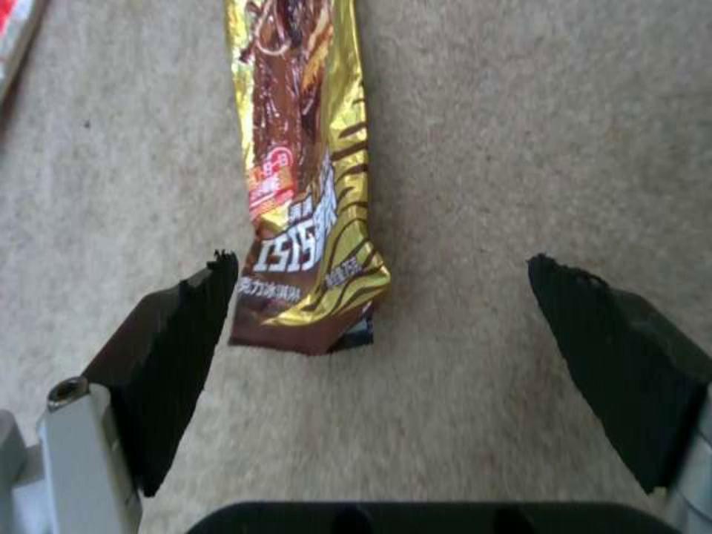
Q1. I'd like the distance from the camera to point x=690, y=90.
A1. 12.2 cm

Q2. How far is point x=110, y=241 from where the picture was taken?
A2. 23.5 cm

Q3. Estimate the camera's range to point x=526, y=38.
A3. 14.3 cm

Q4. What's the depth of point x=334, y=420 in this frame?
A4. 16.9 cm

